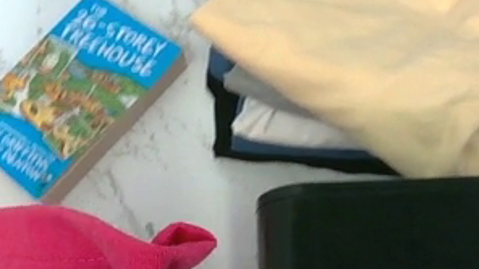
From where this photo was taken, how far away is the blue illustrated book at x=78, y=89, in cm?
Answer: 60.5 centimetres
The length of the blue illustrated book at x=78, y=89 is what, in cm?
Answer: 19.4 centimetres
